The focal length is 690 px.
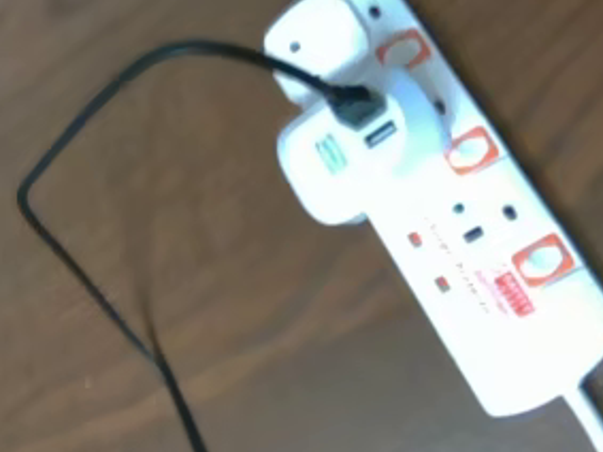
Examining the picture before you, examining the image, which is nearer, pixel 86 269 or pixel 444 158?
pixel 444 158

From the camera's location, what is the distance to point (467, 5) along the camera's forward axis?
12.76 inches

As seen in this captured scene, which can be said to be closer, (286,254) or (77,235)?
(286,254)

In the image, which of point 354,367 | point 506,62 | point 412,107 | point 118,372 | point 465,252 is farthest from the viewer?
point 118,372

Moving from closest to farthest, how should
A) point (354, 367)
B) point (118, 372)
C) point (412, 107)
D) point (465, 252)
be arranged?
point (412, 107) → point (465, 252) → point (354, 367) → point (118, 372)

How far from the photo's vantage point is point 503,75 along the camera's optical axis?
318 mm

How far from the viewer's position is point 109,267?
0.397 metres

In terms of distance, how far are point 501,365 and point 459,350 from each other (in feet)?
0.058

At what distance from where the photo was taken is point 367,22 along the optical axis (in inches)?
12.46

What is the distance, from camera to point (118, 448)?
39.4 cm

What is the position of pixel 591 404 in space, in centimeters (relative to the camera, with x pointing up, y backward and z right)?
(-7.4, -30.4, 12.1)

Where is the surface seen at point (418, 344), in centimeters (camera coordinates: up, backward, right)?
(-5.5, -33.1, 5.4)

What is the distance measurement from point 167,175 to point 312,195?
0.401ft

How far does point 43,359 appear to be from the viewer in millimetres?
414

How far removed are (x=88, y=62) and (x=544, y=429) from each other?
12.29 inches

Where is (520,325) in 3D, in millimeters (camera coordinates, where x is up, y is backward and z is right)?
(-40, -289, 88)

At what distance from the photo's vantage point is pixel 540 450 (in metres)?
0.312

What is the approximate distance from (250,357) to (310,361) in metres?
0.033

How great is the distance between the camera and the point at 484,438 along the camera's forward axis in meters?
0.320

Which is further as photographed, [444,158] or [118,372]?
[118,372]

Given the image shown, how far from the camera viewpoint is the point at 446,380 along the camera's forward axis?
1.073ft

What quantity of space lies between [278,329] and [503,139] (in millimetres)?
144

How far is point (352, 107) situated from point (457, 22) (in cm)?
8.4
